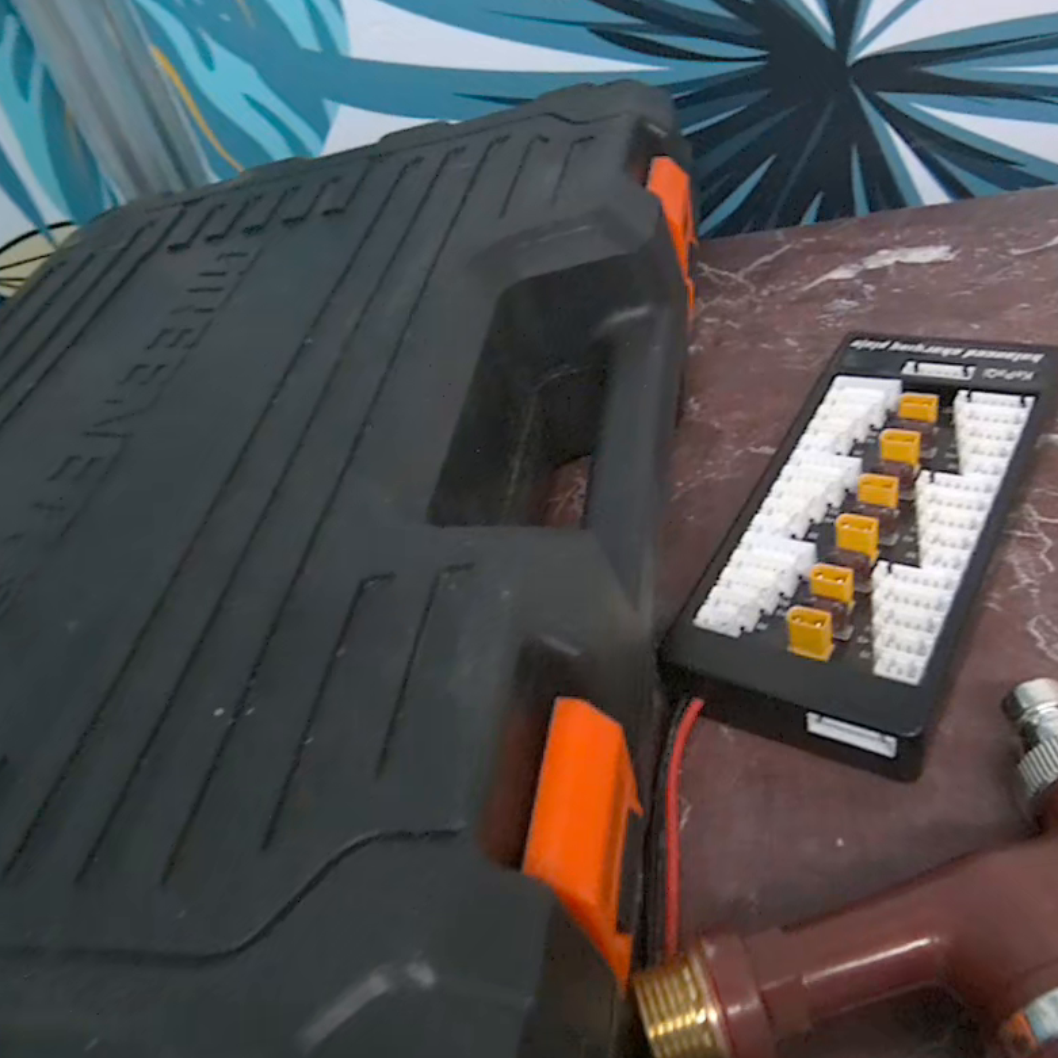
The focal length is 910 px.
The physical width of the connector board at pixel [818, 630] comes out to 2.5 inches.
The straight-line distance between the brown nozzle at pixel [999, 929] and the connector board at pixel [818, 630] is 3.2 inches.
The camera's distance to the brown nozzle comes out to 6.4 inches.
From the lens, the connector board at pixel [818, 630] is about 8.8 inches away.
